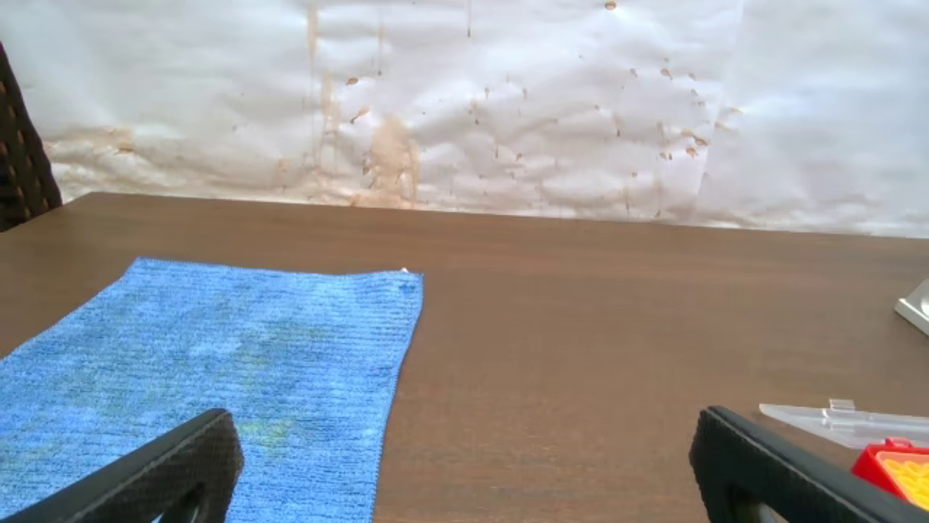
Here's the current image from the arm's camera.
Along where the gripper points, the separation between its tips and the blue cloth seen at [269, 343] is 0.229 m.
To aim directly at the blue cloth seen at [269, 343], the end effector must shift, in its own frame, down.
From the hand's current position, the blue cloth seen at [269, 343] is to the left.
